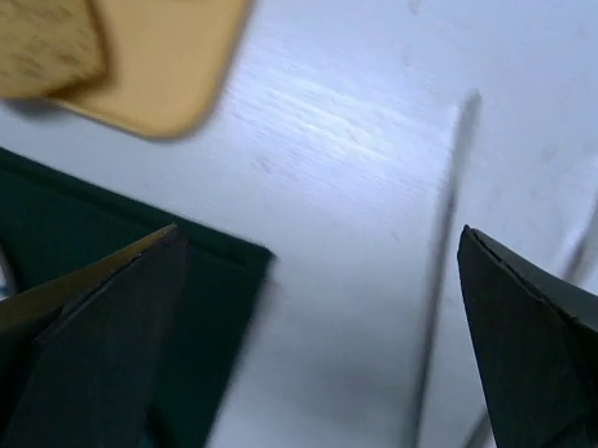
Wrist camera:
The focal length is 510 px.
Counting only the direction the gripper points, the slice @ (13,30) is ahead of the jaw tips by 16.4 cm.
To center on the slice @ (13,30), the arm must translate left.
